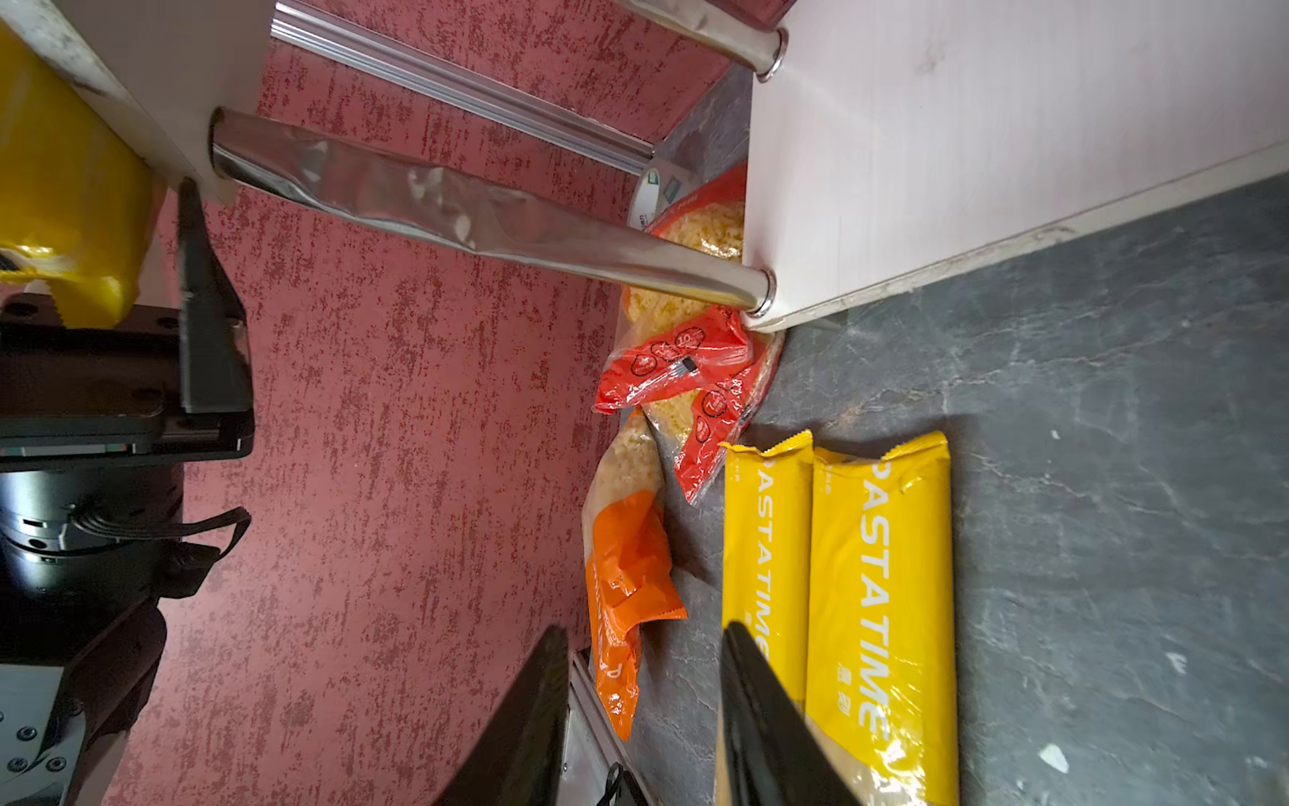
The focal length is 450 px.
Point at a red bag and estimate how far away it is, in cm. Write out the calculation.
Position in the image: (700, 354)
Edge pixels: (656, 337), (681, 393)
Apparent size = √((681 − 656)² + (393 − 337)²) = 61 px
Physical size ≈ 4.3 cm
Distance from the camera = focal length × physical size / apparent size = 450 × 4.3 / 61 = 31.7 cm
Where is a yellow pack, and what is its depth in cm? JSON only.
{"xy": [879, 667], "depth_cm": 22.7}
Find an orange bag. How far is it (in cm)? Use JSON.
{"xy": [633, 594], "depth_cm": 39.0}
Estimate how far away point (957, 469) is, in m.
0.23
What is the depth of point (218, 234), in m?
0.52
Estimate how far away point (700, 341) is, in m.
0.31
